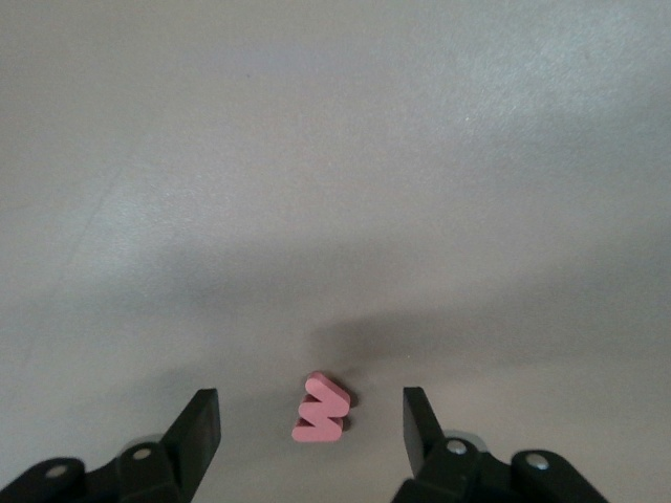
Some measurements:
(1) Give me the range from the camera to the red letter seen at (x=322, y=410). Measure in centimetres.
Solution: 20.3 cm
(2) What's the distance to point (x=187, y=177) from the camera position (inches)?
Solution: 7.9 in
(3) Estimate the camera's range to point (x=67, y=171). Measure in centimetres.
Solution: 20.6 cm
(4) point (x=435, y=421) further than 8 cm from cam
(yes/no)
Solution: yes
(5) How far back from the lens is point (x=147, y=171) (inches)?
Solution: 7.9 in
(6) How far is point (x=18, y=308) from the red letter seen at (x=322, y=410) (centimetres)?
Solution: 17.7 cm
